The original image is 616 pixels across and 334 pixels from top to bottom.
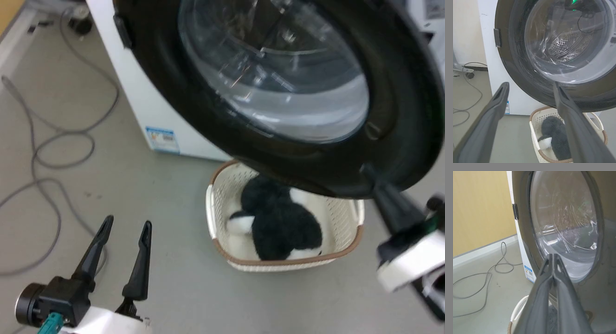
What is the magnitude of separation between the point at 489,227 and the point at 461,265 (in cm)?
38.7

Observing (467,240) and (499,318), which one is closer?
(499,318)

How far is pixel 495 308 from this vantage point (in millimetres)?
657

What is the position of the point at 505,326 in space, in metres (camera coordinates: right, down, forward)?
(-0.139, 0.352, 0.572)

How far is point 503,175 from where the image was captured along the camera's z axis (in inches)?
38.43

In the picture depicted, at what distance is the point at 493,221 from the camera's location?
1079 mm

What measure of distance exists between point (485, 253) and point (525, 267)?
601mm

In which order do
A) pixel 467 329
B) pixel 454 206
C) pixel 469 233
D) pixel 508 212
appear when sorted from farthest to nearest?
pixel 508 212
pixel 469 233
pixel 454 206
pixel 467 329

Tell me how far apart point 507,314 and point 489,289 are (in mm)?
222

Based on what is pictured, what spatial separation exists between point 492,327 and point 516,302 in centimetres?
15.8

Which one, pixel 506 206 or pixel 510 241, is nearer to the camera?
pixel 506 206

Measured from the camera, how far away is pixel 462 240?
38.87 inches

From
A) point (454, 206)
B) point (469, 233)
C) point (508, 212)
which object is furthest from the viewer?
point (508, 212)

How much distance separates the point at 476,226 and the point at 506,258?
0.350 metres

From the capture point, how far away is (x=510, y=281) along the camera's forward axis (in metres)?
0.813

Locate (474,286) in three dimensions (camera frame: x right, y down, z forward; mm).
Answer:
(-391, 224, 817)

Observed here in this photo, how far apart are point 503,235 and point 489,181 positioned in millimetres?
461

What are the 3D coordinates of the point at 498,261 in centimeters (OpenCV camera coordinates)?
(-29.7, 7.9, 102.0)

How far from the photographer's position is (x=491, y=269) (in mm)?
944

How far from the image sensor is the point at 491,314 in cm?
63.6

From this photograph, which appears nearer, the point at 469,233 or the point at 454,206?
the point at 454,206

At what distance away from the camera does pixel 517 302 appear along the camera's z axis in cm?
67.1

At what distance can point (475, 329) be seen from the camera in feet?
1.910
